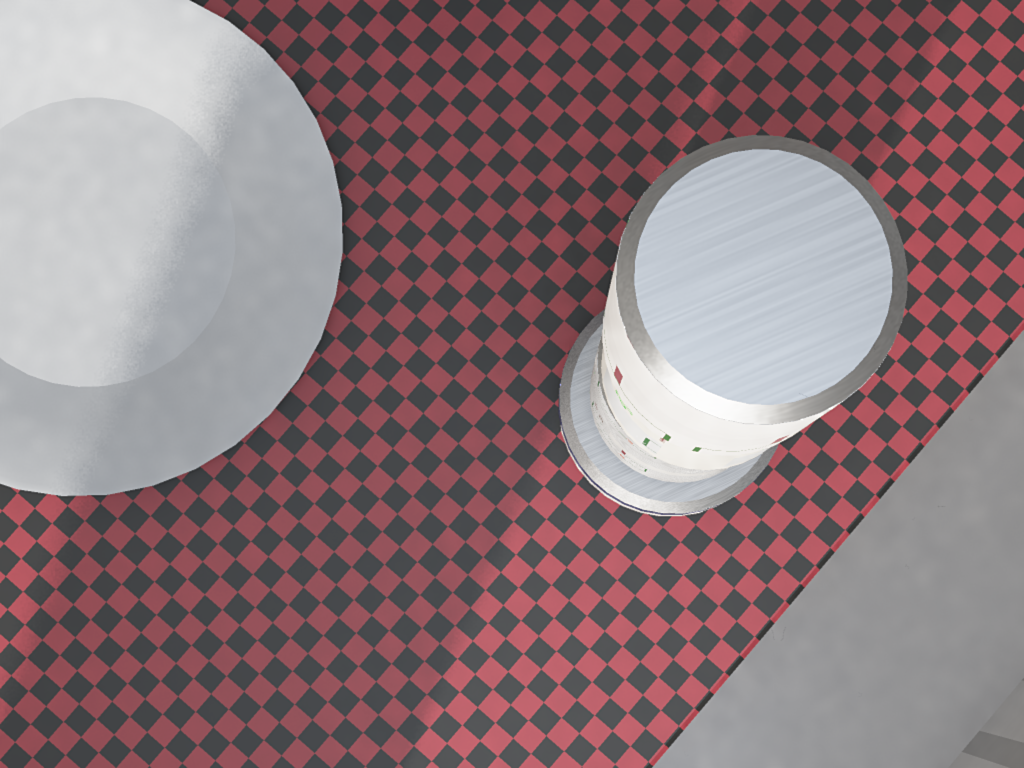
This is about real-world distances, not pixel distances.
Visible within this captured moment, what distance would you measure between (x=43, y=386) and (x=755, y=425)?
45.8 centimetres

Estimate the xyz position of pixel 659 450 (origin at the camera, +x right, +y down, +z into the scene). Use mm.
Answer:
(45, 20, 765)

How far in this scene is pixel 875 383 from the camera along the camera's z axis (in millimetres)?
961

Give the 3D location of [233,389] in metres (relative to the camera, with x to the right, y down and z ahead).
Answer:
(-0.106, 0.002, 0.949)

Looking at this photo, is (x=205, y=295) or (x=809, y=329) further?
(x=205, y=295)

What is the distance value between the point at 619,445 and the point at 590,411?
0.059 meters

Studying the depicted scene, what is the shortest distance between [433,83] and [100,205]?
0.137 m

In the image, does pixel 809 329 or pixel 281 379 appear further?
pixel 281 379

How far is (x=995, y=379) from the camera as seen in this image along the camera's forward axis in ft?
5.163

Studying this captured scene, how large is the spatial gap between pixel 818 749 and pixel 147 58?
76.3cm

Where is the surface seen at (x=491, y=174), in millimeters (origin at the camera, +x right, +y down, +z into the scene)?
(-8, -81, 970)

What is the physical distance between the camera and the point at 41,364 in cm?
96.1

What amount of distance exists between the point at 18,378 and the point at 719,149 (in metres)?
0.462

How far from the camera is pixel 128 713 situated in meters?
0.953

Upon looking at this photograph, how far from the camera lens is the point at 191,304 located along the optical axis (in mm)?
962

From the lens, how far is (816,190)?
0.563 meters

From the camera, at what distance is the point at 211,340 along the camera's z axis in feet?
3.146

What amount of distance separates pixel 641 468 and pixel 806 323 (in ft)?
1.106

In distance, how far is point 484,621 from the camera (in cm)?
95.4

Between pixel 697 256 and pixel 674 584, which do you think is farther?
pixel 674 584

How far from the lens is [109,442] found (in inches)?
37.36
